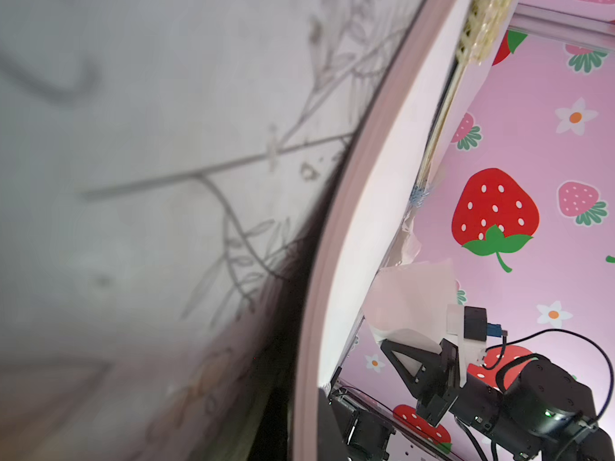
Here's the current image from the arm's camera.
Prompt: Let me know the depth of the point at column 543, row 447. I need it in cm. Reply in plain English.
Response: Maybe 34.7 cm.

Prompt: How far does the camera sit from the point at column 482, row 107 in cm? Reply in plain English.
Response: Approximately 62.8 cm.

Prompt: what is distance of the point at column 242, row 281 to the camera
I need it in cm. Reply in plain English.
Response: The point at column 242, row 281 sits about 5.1 cm away.

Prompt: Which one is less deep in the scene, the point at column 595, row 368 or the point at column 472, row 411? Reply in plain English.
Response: I'd say the point at column 472, row 411.

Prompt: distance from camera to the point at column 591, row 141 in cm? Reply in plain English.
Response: It's about 56.7 cm away.

